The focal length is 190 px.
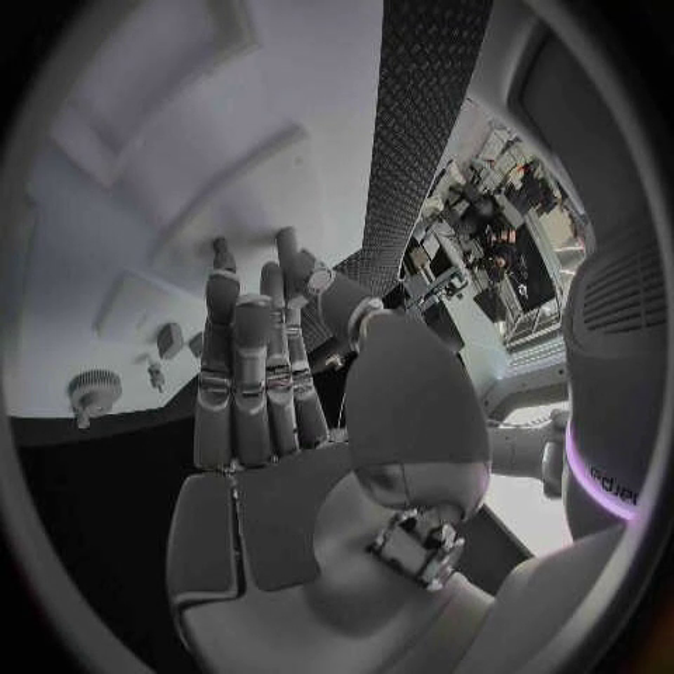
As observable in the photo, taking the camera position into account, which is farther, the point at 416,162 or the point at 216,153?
the point at 416,162

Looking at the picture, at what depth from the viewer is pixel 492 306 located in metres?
2.281

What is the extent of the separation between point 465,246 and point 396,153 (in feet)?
9.591

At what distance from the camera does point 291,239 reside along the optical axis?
121 mm

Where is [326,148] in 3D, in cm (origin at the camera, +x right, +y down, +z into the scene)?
(-0.5, -9.3, 9.6)

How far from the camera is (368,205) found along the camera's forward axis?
17.5cm

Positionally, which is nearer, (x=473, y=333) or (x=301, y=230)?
(x=301, y=230)

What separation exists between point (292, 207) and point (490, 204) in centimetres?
247.1

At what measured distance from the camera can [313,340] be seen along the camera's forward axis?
50.0 centimetres

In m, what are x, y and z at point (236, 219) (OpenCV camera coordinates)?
(-0.058, -0.055, 0.096)

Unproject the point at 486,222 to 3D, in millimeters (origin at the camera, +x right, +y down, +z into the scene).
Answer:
(1810, -1060, 1655)

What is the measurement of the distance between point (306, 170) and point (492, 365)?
3748 millimetres

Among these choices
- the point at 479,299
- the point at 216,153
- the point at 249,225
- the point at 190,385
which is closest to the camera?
the point at 216,153

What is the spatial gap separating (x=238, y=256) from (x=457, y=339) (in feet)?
4.572

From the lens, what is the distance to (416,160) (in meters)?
0.147

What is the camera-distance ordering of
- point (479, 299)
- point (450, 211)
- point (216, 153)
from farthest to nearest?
1. point (479, 299)
2. point (450, 211)
3. point (216, 153)

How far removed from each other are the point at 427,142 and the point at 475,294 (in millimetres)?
3380

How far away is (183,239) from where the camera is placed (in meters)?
0.081

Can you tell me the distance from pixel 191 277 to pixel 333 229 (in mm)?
128

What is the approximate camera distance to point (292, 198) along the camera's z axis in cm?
11.1

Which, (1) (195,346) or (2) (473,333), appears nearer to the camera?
(1) (195,346)

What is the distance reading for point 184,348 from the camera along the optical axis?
0.167m

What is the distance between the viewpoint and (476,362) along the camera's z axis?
267.7 cm
